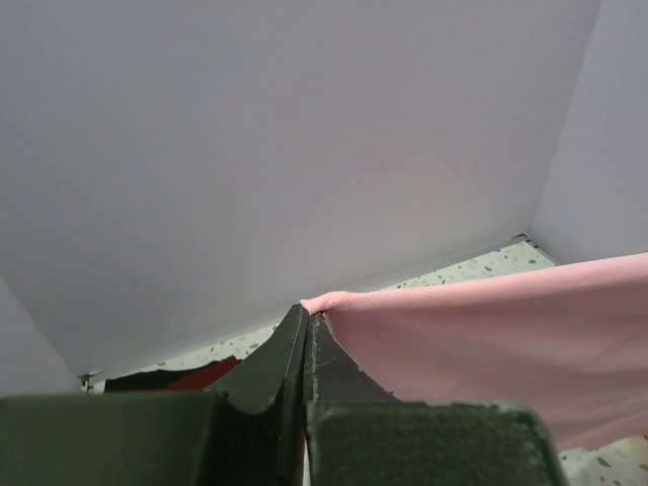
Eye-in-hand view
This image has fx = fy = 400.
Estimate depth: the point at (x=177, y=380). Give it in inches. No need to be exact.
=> 31 in
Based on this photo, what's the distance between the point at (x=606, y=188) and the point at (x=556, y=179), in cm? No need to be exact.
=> 14 cm
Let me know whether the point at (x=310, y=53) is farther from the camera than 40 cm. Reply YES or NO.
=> YES
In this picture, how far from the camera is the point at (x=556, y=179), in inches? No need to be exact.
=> 40 in
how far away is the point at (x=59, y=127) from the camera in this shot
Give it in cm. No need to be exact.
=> 56 cm
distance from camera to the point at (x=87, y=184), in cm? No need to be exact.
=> 61 cm
